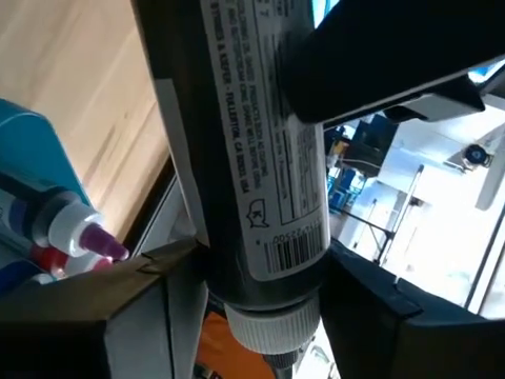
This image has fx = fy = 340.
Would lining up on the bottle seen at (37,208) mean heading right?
no
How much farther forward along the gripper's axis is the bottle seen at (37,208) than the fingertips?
2.3 in
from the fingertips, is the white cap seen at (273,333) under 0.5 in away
no
